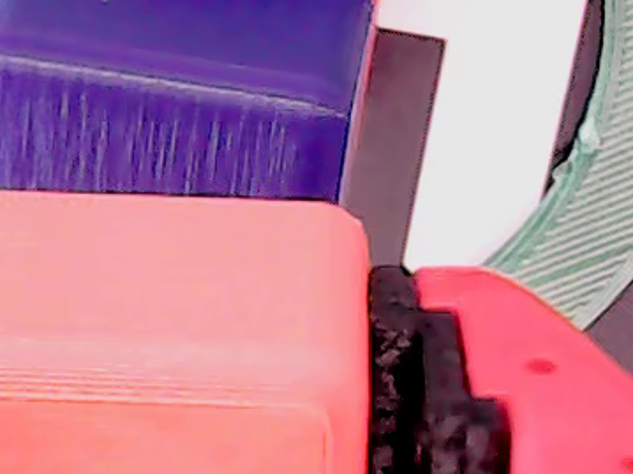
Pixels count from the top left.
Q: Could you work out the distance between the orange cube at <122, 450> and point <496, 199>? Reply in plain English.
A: Best guess: 11.9 cm.
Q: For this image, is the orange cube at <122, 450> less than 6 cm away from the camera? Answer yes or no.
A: no
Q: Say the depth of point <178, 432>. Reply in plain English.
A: That's 10.1 cm.
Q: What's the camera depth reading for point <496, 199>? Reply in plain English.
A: 20.6 cm, roughly.
